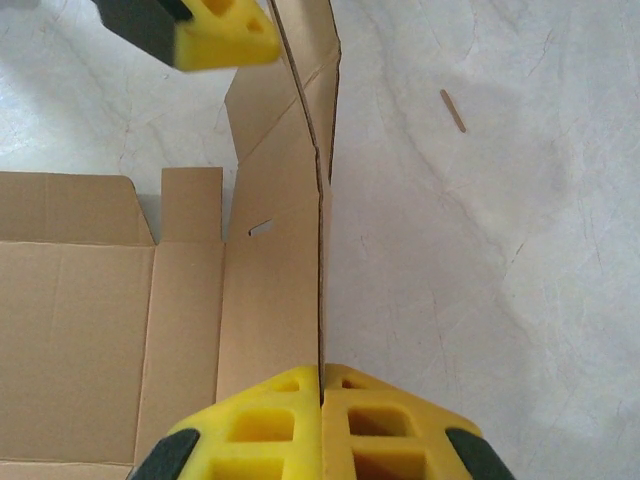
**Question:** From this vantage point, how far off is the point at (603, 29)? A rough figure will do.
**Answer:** 33 centimetres.

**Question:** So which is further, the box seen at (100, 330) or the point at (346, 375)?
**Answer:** The box seen at (100, 330).

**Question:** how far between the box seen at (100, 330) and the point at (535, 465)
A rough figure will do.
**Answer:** 30 centimetres.

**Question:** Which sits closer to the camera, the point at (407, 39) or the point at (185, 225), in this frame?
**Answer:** The point at (185, 225).

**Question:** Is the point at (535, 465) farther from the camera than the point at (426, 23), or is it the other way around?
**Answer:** The point at (426, 23).

